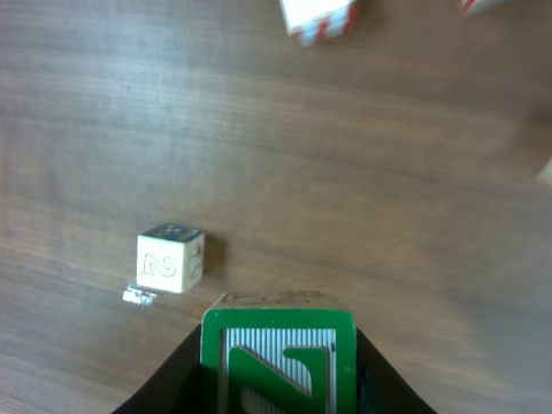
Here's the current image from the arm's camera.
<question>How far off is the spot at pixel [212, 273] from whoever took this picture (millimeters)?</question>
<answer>238 millimeters</answer>
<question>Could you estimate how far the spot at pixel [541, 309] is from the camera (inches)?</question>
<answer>7.8 inches</answer>
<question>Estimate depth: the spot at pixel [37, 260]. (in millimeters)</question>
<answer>267 millimeters</answer>
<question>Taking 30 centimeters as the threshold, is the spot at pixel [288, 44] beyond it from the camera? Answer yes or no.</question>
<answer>no</answer>
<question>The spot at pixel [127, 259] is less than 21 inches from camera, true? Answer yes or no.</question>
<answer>yes</answer>
